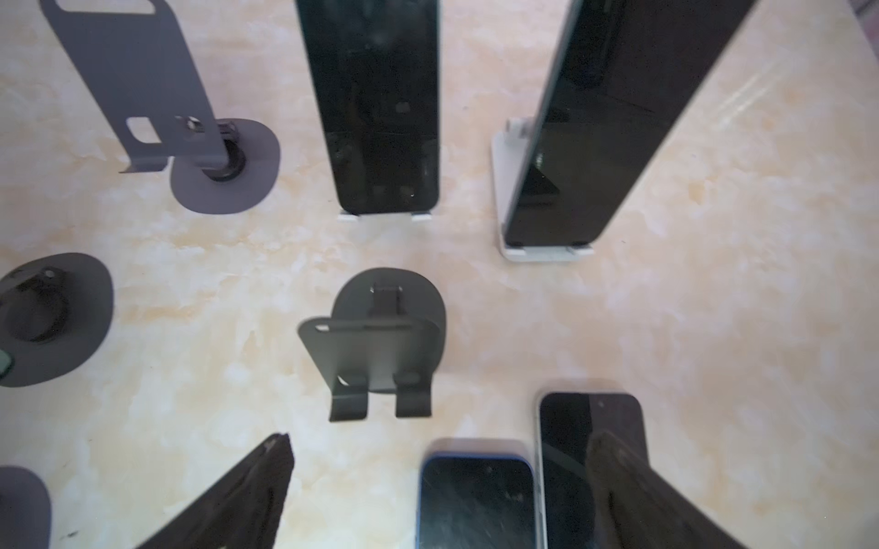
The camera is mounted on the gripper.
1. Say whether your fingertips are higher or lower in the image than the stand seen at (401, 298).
lower
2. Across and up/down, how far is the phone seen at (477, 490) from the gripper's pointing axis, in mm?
right 24 millimetres, down 104 millimetres
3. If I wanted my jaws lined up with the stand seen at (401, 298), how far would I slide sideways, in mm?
left 26 millimetres
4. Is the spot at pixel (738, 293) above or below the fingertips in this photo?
above
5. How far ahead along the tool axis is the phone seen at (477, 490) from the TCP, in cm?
5 centimetres
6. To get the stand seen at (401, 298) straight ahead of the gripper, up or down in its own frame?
down
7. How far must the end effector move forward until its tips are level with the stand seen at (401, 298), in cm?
13 centimetres
